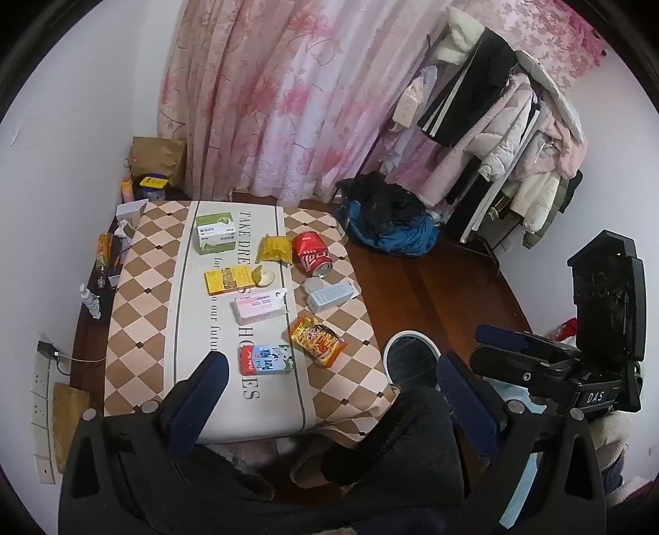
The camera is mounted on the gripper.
Input: Which one is more in the foreground, the point at x=157, y=199 or the point at x=489, y=199? Answer in a sentence.
Output: Pretty sure it's the point at x=157, y=199.
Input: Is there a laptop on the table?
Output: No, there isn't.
Input: Report the depth value at the brown-and-cream checked cloth seen at x=135, y=312. Answer in a sentence.
Output: I'd estimate 38.0 cm.
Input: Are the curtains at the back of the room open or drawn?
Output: The curtains are drawn closed.
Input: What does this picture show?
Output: A fisheye view of a room where someone sits at a table holding small packages and a red can, with a pair of black grippers in front and a rack of clothes by pink floral curtains.
Input: What's the distance from my viewpoint to the point at x=491, y=399? Answer in a sentence.
Output: Its depth is about 7.6 cm.
